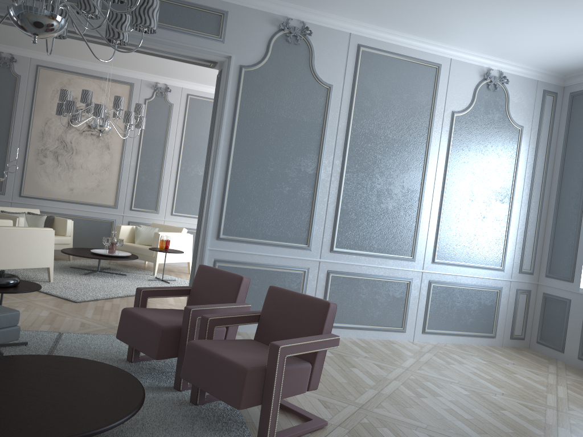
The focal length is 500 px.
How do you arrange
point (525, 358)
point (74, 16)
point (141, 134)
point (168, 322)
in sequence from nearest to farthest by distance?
point (168, 322) → point (74, 16) → point (525, 358) → point (141, 134)

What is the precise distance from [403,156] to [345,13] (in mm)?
1343

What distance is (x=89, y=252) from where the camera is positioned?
236 inches

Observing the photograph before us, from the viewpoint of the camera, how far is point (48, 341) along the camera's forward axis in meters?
3.28

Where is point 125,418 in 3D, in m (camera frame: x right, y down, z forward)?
(-0.60, 0.76, 1.83)

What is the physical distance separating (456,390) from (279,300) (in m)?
1.53

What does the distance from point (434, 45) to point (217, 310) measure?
3.21 meters

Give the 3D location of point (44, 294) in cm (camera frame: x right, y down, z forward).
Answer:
(-225, 77, 461)

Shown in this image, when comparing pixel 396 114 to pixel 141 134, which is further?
pixel 141 134

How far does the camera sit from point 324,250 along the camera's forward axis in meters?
4.40

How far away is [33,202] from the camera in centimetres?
701

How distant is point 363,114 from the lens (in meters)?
4.46

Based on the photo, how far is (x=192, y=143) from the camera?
7.62 meters

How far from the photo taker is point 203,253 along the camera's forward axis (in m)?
4.11

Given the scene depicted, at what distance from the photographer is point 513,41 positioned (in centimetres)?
432

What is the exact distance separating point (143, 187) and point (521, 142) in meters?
5.09

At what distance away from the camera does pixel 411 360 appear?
13.2 feet

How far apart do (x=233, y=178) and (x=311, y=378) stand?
2.06 metres

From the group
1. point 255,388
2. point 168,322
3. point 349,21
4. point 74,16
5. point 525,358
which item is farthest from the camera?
point 525,358

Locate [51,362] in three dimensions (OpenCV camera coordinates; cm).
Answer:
(-108, 69, 228)

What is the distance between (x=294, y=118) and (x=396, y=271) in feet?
5.49

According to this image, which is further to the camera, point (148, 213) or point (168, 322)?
point (148, 213)

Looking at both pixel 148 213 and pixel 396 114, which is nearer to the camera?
pixel 396 114
